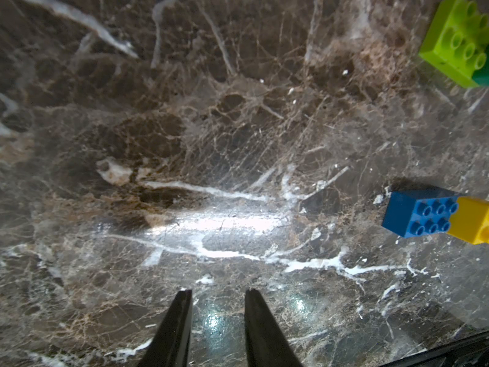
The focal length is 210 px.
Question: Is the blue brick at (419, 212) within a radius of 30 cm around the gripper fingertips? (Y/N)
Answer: Y.

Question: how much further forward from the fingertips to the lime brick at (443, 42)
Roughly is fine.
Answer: Something like 10 cm.

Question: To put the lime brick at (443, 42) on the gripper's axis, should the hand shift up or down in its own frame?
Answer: Move up.

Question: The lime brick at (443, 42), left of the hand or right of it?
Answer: My answer: right.

